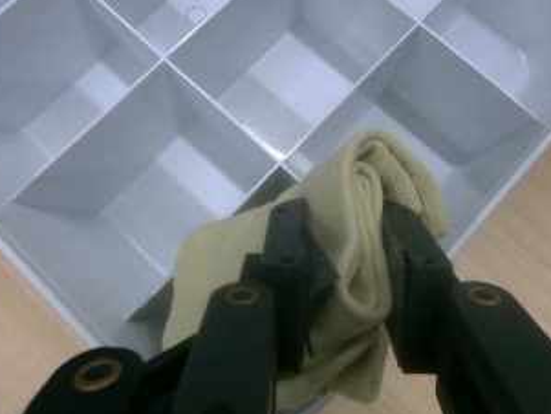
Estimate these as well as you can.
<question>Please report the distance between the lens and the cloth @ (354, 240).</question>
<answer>84 mm from the camera.</answer>
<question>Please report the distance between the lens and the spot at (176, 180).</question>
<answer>205 mm from the camera.</answer>
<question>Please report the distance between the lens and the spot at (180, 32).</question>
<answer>218 mm from the camera.</answer>
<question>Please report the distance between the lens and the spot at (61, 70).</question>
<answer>203 mm from the camera.</answer>
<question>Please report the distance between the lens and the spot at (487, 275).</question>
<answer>187 mm from the camera.</answer>
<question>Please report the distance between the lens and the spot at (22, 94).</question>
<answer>197 mm from the camera.</answer>
